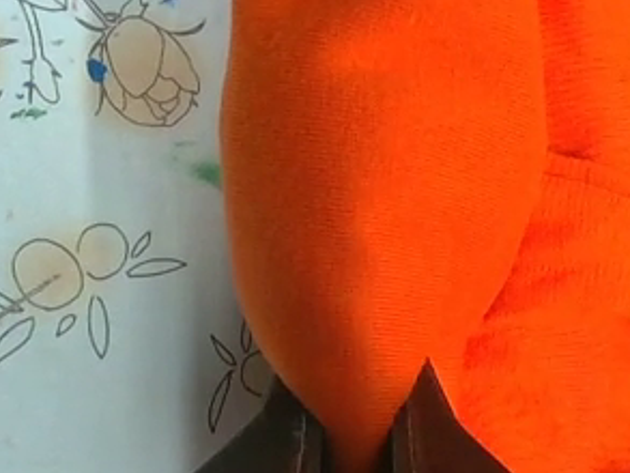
The image puts the surface at column 76, row 289 at a depth of 15.1 centimetres.
Seen from the camera, the surface at column 523, row 205 lies at a depth of 13.4 centimetres.
From the look of it, the surface at column 188, row 293 is 15.5 centimetres from the camera.
From the surface at column 48, row 63 to the surface at column 342, row 175 it is 6.5 centimetres.
